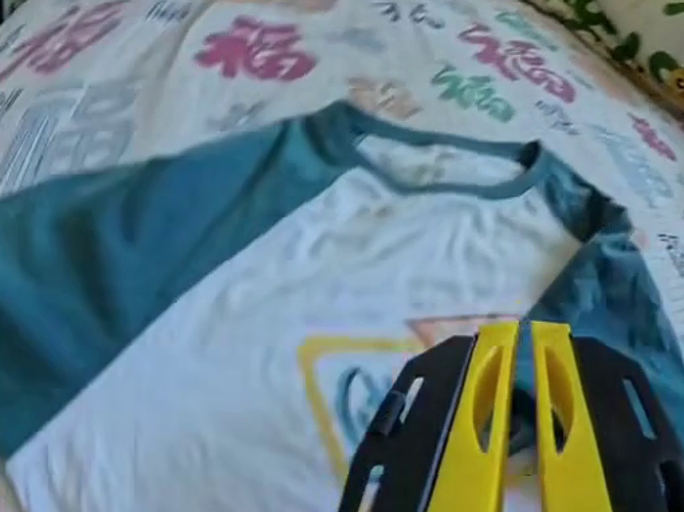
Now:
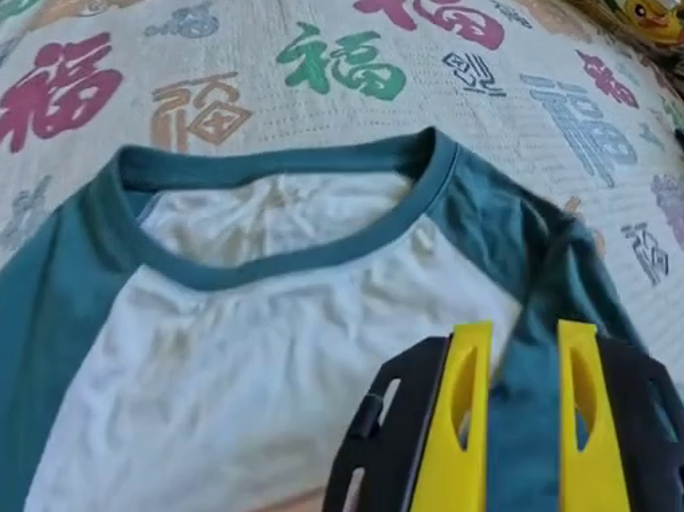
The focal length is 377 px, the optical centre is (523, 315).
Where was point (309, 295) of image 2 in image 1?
[467, 208]
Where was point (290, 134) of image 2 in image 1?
[448, 126]
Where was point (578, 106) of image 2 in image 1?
[629, 151]
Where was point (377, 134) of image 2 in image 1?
[502, 139]
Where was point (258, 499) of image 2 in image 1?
[416, 312]
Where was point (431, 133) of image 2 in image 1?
[536, 144]
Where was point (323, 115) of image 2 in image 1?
[467, 121]
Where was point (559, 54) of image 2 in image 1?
[615, 113]
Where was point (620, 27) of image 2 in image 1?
[663, 97]
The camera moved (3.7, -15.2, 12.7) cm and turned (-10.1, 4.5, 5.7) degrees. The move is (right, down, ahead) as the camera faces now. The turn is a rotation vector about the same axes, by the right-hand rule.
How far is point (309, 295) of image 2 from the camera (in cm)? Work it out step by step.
Match in image 1: (467, 208)
Lens distortion: too large to triangulate
Estimated depth ≈ 22.5 cm
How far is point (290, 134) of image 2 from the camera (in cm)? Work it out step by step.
Match in image 1: (448, 126)
Lens distortion: too large to triangulate
Estimated depth ≈ 25.7 cm
